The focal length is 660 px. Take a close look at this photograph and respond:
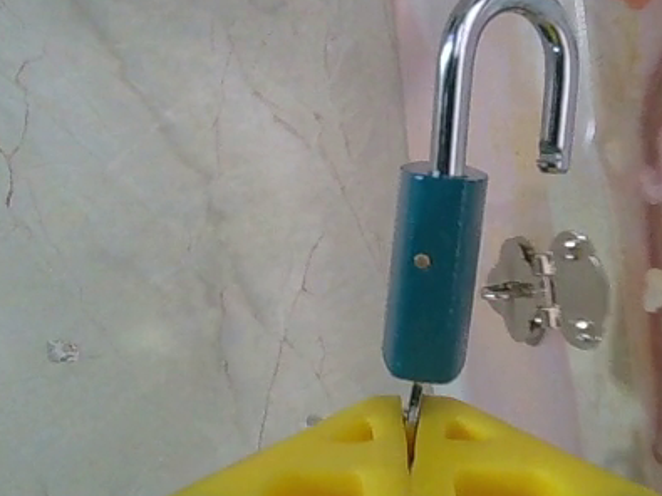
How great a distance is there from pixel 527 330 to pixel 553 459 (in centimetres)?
7.3

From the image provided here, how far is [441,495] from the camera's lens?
68 millimetres

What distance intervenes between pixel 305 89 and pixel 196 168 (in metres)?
0.039

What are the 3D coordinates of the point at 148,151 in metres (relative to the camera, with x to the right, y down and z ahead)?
(-0.047, -0.025, 0.175)

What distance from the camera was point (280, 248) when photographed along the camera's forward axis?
0.185 m

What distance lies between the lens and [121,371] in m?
0.170

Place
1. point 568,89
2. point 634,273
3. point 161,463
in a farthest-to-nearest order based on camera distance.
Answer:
1. point 161,463
2. point 634,273
3. point 568,89

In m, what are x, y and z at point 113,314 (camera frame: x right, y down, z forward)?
(-0.053, 0.016, 0.170)

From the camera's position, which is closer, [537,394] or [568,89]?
[568,89]

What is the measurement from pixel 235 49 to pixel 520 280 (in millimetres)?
101

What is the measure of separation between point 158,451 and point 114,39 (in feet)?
0.345

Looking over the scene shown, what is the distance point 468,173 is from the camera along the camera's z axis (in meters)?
0.075

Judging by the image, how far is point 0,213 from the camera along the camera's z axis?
16.3cm

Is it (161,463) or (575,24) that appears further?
(161,463)

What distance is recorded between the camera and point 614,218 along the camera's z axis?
0.389 feet

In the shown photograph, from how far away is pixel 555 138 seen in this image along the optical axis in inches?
3.51

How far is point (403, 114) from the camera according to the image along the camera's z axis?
200 millimetres
